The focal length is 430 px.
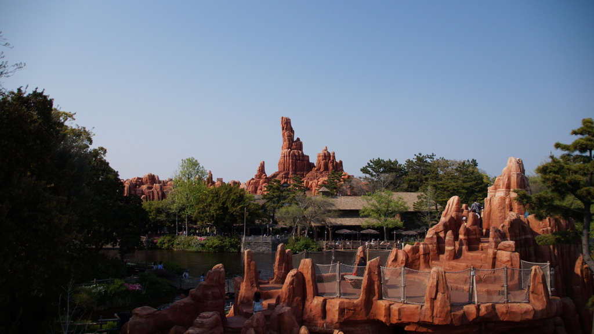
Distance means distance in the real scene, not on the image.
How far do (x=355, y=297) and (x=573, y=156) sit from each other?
33.6 ft

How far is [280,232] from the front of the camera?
5316cm

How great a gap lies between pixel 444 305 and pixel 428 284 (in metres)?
0.73

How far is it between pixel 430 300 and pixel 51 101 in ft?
42.8

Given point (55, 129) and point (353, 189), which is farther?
point (353, 189)

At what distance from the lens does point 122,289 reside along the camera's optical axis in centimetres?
2161

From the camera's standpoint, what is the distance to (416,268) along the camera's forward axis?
711 inches

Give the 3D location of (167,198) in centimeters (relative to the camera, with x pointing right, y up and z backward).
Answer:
(-1717, -417, -5666)

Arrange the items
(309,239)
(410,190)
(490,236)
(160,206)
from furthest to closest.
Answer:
(410,190) → (160,206) → (309,239) → (490,236)

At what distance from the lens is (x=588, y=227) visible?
16125mm

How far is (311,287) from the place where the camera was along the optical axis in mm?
13805

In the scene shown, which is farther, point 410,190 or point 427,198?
point 410,190

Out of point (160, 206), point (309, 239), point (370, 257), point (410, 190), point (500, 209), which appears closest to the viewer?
point (500, 209)

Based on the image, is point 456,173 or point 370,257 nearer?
point 370,257

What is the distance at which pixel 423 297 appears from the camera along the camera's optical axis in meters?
13.4

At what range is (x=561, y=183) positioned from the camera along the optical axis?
620 inches

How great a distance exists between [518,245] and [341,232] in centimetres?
2903

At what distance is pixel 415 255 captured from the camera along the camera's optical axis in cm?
1816

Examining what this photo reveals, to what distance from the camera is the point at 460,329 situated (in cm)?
1299

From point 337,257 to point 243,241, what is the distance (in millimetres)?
9884

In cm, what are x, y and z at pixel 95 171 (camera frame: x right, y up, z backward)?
(-1168, -27, -2467)

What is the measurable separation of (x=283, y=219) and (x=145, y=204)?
1879 centimetres

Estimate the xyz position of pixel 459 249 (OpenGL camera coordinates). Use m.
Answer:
(6.92, -3.52, -18.17)
